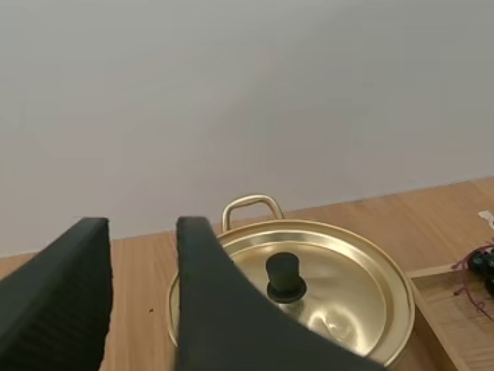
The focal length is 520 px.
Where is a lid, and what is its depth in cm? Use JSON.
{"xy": [317, 270], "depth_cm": 37.8}
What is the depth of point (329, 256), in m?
0.40
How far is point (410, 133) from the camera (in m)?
0.55
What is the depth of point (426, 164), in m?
0.57
